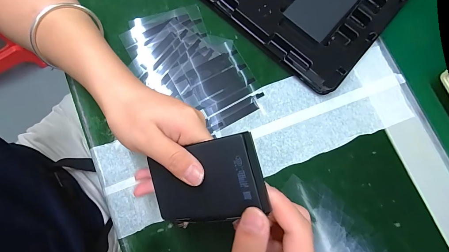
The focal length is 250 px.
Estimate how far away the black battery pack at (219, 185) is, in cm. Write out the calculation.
Edge pixels: (155, 197), (261, 170)
Real size ~ 8.0 cm
Apparent size = sqrt((261 - 155)**2 + (197 - 170)**2) = 109 px
Depth = focal length * real size / apparent size = 250 * 8.0 / 109 = 18.3 cm
